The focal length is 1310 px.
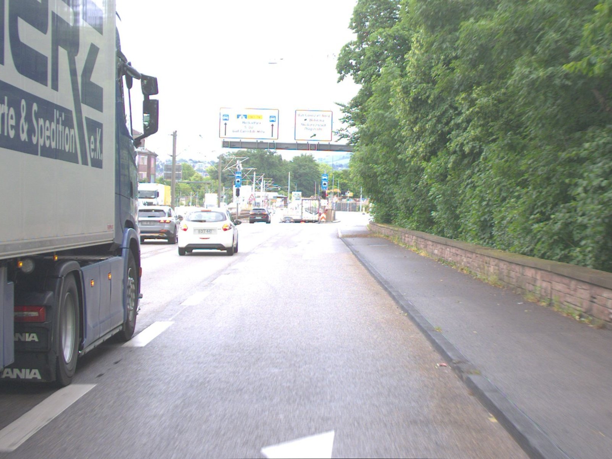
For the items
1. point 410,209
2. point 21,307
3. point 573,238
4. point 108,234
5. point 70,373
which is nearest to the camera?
point 21,307

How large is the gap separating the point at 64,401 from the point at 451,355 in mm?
4590

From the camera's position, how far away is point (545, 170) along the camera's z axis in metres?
25.2

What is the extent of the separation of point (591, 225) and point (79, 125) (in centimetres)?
1302

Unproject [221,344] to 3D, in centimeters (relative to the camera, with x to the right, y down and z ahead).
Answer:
(-92, 124, 1431)

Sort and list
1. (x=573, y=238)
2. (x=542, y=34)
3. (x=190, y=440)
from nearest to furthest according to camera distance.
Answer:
(x=190, y=440) → (x=542, y=34) → (x=573, y=238)

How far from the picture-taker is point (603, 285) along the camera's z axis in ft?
52.0

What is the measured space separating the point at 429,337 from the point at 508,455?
22.9 ft

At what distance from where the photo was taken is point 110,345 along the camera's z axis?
1247 centimetres

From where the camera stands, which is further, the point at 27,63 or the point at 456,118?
the point at 456,118

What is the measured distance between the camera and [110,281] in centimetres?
1230

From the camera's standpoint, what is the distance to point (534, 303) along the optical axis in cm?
1874

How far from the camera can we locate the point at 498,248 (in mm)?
25439

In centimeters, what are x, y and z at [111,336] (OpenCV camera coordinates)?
(-185, 101, 1248)

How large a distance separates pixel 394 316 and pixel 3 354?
8.99m

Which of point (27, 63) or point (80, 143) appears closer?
point (27, 63)

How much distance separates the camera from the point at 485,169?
32798 millimetres

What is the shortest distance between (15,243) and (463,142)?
25.9 m

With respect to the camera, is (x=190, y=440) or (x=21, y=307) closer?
(x=190, y=440)

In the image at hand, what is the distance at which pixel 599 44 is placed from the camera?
57.6 ft

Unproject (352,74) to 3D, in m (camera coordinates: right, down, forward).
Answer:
(2.24, -7.48, 63.48)

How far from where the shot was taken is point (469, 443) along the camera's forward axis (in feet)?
27.9

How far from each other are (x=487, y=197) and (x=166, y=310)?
1231 cm
